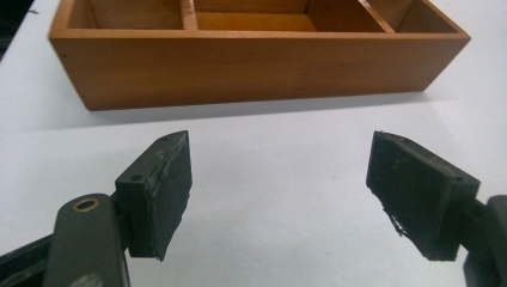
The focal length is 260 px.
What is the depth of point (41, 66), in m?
0.18
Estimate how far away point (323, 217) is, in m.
0.14
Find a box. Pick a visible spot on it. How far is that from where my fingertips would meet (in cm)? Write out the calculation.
Where the fingertips would meet: pixel (277, 158), depth ≈ 11.2 cm
Box: pixel (152, 53), depth ≈ 13.7 cm
Ahead = object depth - fingertip depth = 13.7 - 11.2 = 2.5 cm
Right of the fingertips ≈ -6.4 cm
Down from the fingertips ≈ -5.4 cm
Distance = √(ahead² + right² + down²) = √(2.5² + (-6.4)² + (-5.4)²) = 8.7 cm
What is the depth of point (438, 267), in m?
0.13
